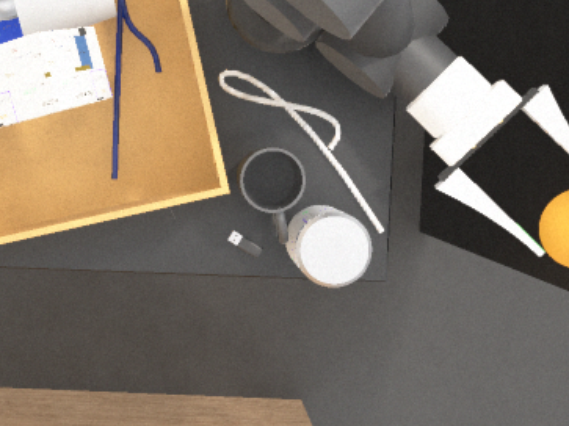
Question: From where this photo was taken, how far away is the mug located at (x=271, y=184)?
Answer: ~103 centimeters

Question: Straight-line distance, the mug located at (x=271, y=184) to the spot at pixel (x=561, y=36)?
Answer: ~41 centimeters

Question: What's the z-distance of the spot at pixel (x=144, y=148) from the camera?
Answer: ~101 centimeters

Question: Which is farther out, the spot at pixel (x=561, y=36) or the spot at pixel (x=27, y=284)?
Answer: the spot at pixel (x=27, y=284)

Question: what is distance of the spot at pixel (x=166, y=298) to the camera
Answer: ~179 centimeters

Question: Please report the distance between the lens and the spot at pixel (x=356, y=310).
Answer: ~183 centimeters

Question: What is the depth value of the spot at pixel (x=218, y=281)?
Answer: ~180 centimeters

